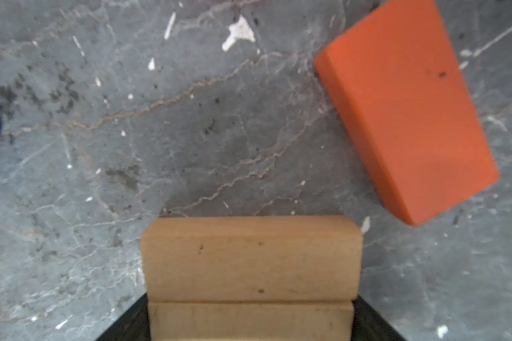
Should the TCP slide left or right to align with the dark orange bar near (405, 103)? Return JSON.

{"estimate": "right"}

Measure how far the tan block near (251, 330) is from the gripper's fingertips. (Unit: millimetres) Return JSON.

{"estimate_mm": 15}

